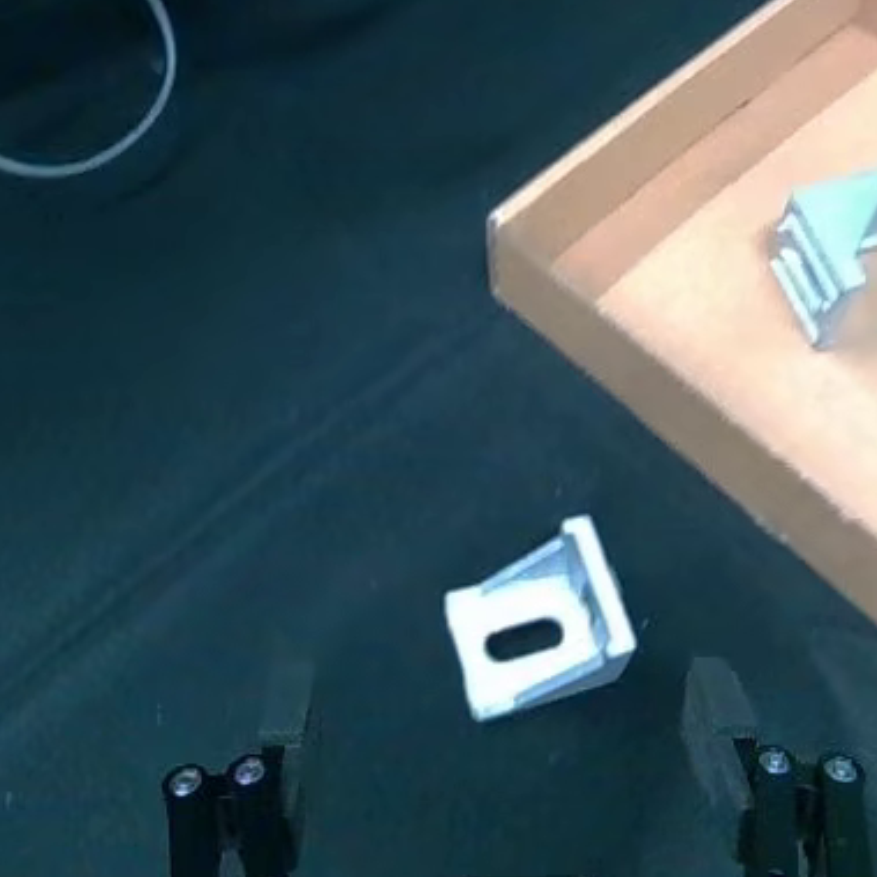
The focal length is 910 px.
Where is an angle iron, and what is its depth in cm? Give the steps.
Position in the image: (540, 618)
Edge pixels: (515, 562), (560, 696)
Span in pixels = √((560 - 515)² + (696 - 562)²) = 141 px
True span ≈ 3.6 cm
Distance = focal length × true span / span in pixels = 910 × 3.6 / 141 = 23.2 cm
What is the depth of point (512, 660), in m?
0.25
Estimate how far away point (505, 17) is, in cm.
37.9
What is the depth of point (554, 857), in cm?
22.7
